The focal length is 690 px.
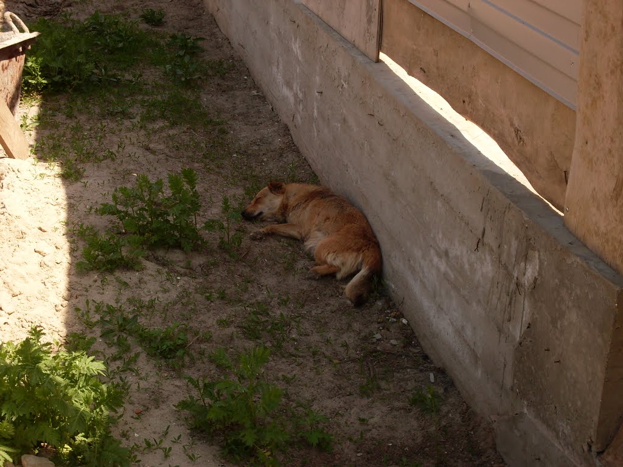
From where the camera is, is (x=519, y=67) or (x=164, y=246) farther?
(x=164, y=246)

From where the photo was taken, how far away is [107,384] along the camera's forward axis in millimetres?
4746

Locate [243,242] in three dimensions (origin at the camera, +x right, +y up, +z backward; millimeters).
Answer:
(-705, -91, -7113)

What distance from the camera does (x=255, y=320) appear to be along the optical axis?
5.82m

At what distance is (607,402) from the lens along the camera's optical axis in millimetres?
3443

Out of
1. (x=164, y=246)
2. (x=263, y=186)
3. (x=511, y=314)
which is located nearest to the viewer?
(x=511, y=314)

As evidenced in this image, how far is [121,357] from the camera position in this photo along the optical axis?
5.09 meters

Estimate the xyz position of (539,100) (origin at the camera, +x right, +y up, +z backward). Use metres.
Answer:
(1.39, 0.81, -4.20)

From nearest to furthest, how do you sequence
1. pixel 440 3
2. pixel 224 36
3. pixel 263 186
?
pixel 440 3
pixel 263 186
pixel 224 36

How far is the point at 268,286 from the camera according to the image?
640cm

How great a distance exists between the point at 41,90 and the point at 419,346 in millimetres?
6512

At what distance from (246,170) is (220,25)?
472cm

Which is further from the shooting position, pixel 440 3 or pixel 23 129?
pixel 23 129

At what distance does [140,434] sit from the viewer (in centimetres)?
444

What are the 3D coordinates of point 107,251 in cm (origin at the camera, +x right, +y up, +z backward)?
(-178, -16, -601)

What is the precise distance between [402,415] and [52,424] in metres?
2.38

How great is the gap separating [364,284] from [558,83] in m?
2.79

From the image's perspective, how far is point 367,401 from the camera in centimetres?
510

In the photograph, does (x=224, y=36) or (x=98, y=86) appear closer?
(x=98, y=86)

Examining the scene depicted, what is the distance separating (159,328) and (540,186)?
3109 millimetres

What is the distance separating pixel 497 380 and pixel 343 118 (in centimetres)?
351

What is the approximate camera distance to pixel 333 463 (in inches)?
178

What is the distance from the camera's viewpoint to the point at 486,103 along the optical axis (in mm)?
4812
